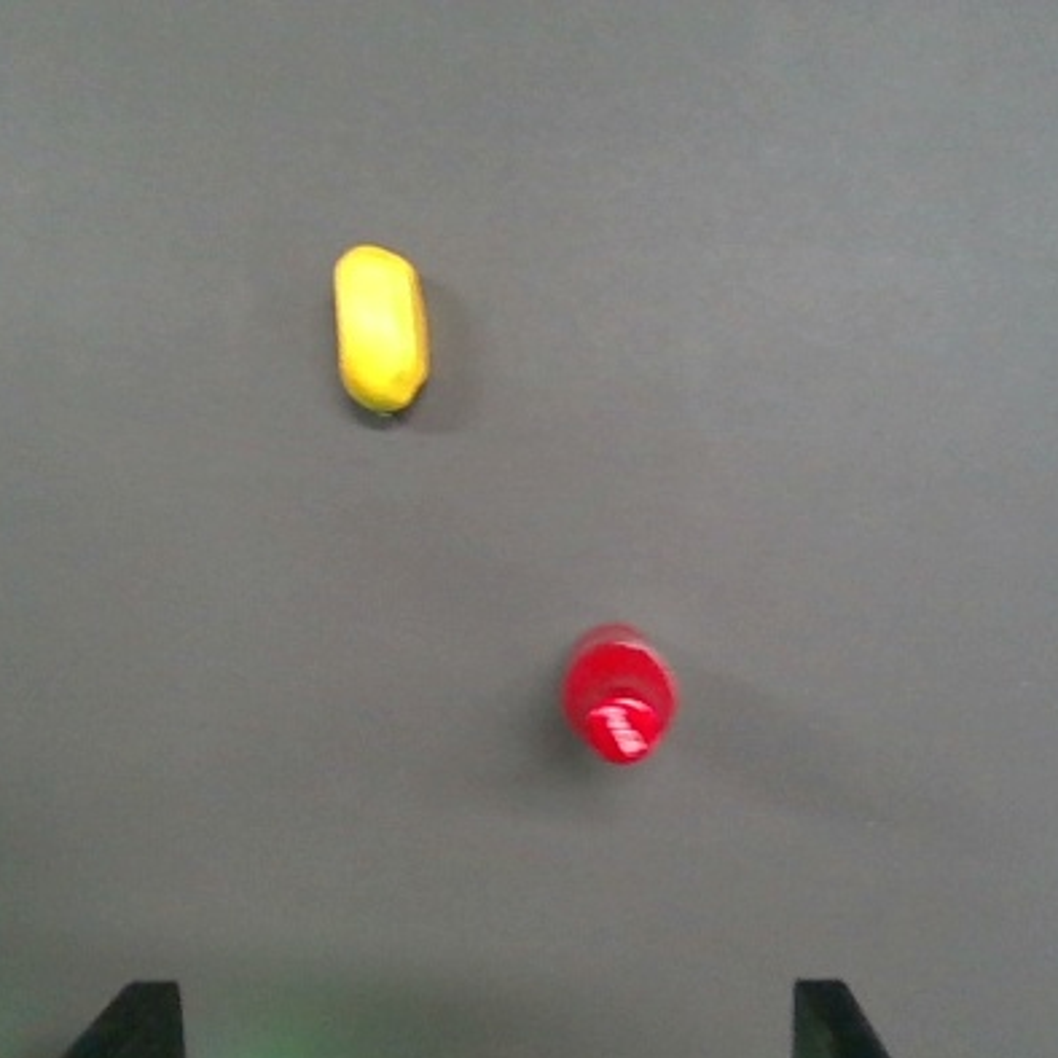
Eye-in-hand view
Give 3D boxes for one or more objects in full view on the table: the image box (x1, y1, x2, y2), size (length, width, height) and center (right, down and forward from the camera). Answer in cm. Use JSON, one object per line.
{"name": "red bottle", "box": [564, 623, 677, 765], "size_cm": [4.7, 3.9, 17.8], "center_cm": [4.1, 7.2, 48.3]}
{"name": "yellow capsule-shaped object", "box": [333, 244, 430, 414], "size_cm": [8.0, 4.2, 4.9], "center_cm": [-7.4, -10.0, 55.5]}

